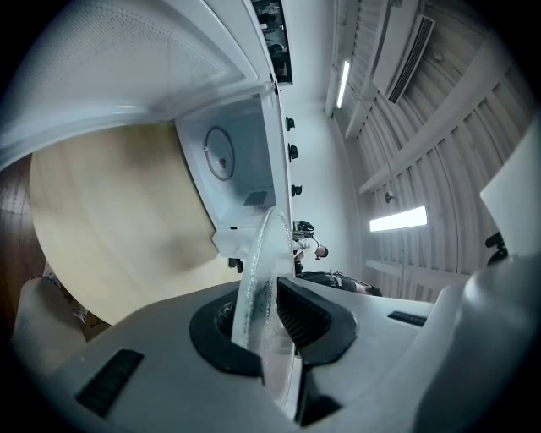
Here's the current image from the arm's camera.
1. Need to know if point column 344, row 126 is further from the camera than point column 287, row 178. Answer in JSON.
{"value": true}
2. please estimate depth for point column 156, row 233
Measure in m. Answer in JSON.
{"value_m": 0.21}
3. From the camera's point of view, which is nearer: point column 340, row 244 or point column 313, row 117? Answer in JSON.
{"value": "point column 340, row 244"}
4. depth of point column 321, row 223
Measure in m. Answer in JSON.
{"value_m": 2.87}
5. From where this photo was taken, how far away is point column 360, row 137 (m)? Answer in JSON.
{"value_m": 2.77}
6. I want to know how far point column 340, row 244 is from point column 156, row 233. Measure in m. Answer in JSON.
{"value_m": 3.18}
